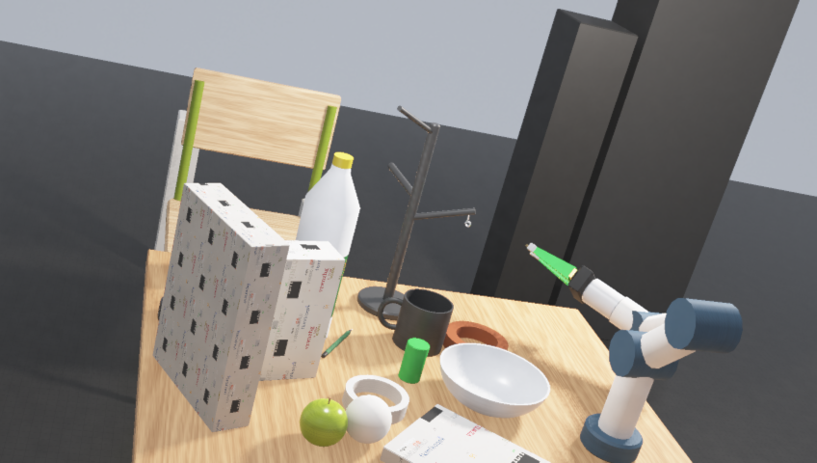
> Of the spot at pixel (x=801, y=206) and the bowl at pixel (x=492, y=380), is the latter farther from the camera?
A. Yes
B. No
B
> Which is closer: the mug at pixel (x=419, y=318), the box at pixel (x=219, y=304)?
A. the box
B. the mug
A
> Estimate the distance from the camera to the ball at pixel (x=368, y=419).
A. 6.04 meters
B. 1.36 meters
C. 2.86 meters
B
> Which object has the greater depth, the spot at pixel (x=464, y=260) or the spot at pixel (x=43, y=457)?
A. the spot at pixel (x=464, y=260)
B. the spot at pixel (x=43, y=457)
A
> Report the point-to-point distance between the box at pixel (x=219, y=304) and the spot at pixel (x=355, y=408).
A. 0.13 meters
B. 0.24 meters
B
